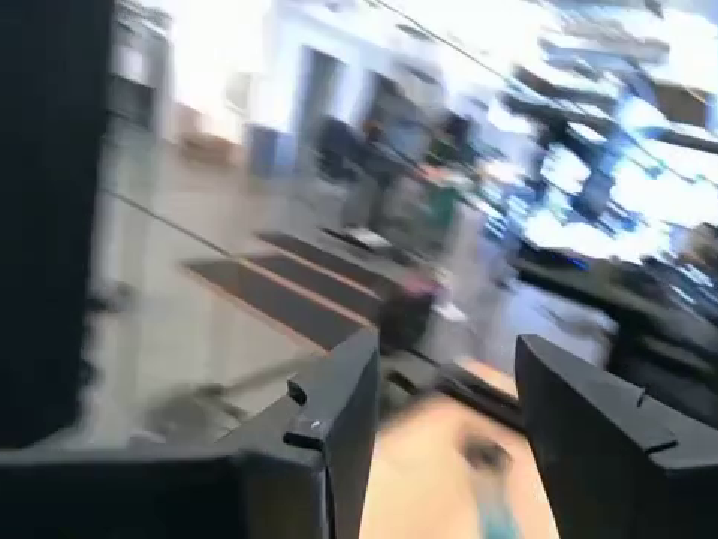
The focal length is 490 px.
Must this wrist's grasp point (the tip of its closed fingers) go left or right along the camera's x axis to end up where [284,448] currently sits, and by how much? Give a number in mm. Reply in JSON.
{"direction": "left", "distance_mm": 30}

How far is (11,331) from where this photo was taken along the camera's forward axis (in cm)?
128.2

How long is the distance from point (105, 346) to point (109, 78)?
4.341 feet

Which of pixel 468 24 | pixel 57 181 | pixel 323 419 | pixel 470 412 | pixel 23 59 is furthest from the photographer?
pixel 468 24

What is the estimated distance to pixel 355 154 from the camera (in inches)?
178.80

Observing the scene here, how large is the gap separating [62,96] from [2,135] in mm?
152

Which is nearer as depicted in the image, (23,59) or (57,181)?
(23,59)

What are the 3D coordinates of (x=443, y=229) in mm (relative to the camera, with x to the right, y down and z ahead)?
(717, -332, 4028)

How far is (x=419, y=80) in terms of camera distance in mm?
4243

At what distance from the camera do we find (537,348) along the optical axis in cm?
9.3

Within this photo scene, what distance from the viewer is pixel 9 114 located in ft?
3.618

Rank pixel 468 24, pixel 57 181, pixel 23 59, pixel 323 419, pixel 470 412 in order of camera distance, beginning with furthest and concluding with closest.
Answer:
pixel 468 24 → pixel 57 181 → pixel 23 59 → pixel 470 412 → pixel 323 419

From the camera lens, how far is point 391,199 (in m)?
4.363

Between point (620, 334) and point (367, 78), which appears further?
point (367, 78)

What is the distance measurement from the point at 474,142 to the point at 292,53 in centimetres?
189.1

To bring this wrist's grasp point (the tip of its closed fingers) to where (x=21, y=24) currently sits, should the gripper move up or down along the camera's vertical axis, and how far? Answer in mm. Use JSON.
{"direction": "up", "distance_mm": 516}

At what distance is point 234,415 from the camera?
191.3cm

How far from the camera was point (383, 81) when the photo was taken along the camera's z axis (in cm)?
436.5

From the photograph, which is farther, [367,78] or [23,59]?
[367,78]

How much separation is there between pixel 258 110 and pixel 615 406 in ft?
16.031

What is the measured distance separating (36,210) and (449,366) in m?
1.044

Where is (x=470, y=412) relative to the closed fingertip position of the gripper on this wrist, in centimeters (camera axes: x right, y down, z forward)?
(15.7, 20.8, 64.8)

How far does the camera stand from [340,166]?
462.2 cm

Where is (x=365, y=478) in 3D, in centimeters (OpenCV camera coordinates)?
(0.1, 3.7, 8.6)

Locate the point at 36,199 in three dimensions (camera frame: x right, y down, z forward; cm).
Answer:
(-75.4, -16.4, 122.0)

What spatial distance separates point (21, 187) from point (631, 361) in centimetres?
151.4

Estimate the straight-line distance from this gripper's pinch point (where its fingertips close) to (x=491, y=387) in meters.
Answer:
0.765
